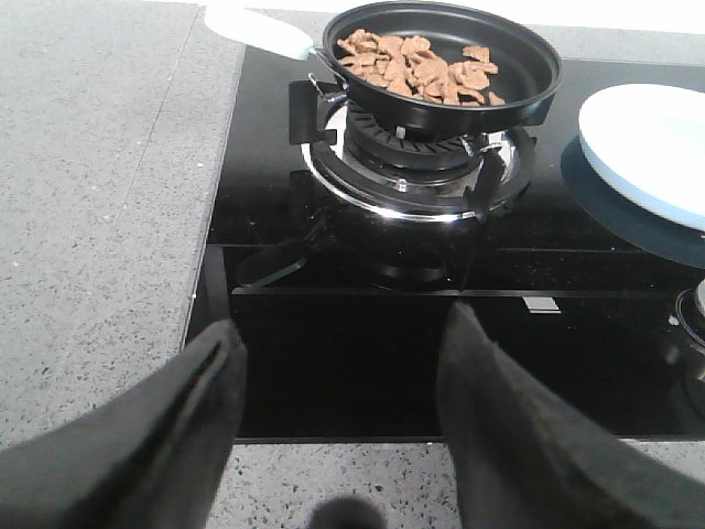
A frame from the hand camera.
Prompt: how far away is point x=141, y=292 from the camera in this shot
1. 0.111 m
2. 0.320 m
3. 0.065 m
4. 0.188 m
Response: 2.

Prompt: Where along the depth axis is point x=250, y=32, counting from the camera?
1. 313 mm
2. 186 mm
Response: 1.

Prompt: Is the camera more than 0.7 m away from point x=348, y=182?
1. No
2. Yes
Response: 1.

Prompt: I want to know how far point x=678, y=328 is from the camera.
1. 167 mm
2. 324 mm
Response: 2.

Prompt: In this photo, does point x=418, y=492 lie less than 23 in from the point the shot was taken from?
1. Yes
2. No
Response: 1.

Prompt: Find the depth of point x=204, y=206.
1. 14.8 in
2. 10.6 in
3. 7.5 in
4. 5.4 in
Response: 1.

